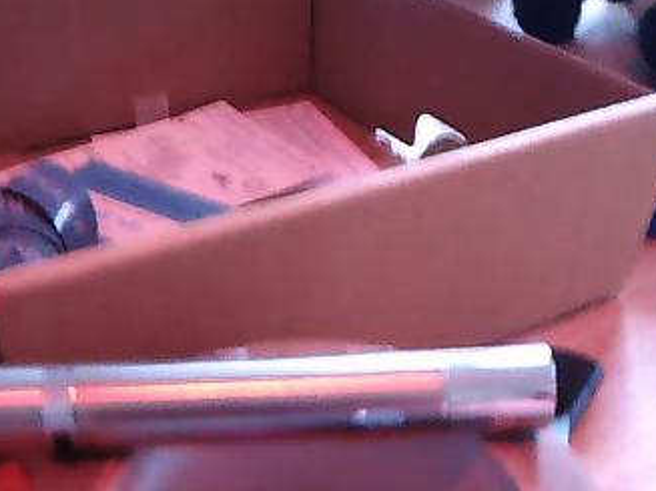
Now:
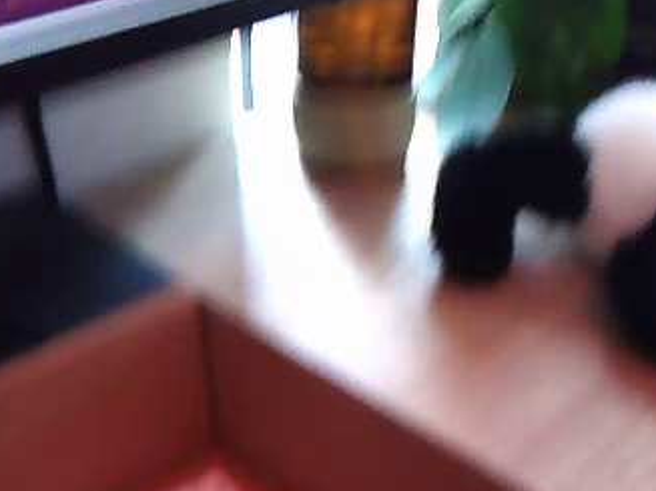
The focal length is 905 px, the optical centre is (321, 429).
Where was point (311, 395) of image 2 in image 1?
[375, 4]
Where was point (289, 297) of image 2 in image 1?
hidden
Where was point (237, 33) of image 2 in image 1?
out of view
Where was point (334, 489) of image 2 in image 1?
[383, 90]
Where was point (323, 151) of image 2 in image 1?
out of view
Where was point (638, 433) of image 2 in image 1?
hidden
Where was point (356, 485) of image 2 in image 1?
[397, 79]
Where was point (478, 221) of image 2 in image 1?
out of view
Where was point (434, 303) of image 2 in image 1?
hidden
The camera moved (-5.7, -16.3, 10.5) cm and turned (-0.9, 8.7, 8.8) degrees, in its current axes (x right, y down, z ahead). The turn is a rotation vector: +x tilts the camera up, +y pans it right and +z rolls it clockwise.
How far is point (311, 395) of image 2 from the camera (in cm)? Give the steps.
Same point in image 1: (375, 4)
Lens distortion: small
With the camera's turn undone = (375, 4) rotated by (0.9, -8.7, -8.8) degrees = (170, -10)
Disparity in y = -10 - 395 = -405 px
Pixels from centre = -10 - 429 = -439 px
Depth = (focal length * move down - pixels from centre * move ahead) / disparity = (905 * (-16.3) - (-439) * 10.5) / (-405) = (-14751.5 - (-4609.5)) / (-405) = -10142 / (-405) = 25.0 cm
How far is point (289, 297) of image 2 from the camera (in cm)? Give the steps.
Same point in image 1: hidden, so can't triangulate
Depth by eye ~ 38.7 cm
